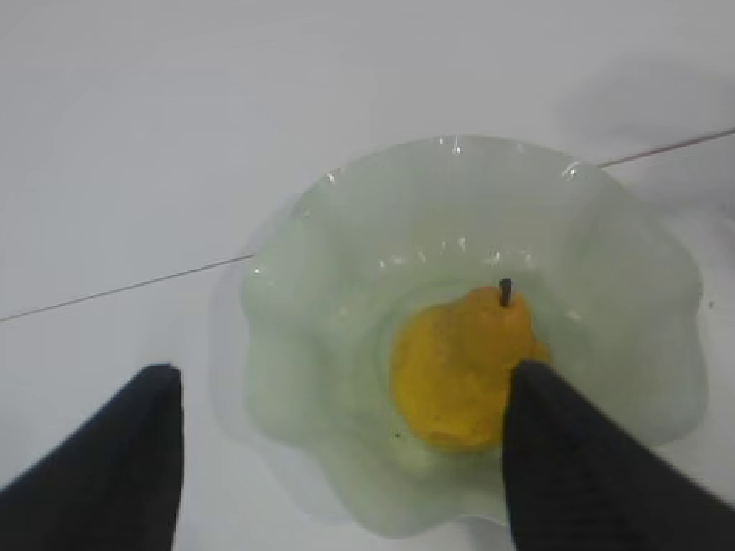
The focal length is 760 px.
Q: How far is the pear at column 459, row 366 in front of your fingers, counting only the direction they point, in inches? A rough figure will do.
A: 7
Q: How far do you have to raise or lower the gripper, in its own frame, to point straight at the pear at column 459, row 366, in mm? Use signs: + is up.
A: -105
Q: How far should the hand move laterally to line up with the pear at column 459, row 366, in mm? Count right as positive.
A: 53
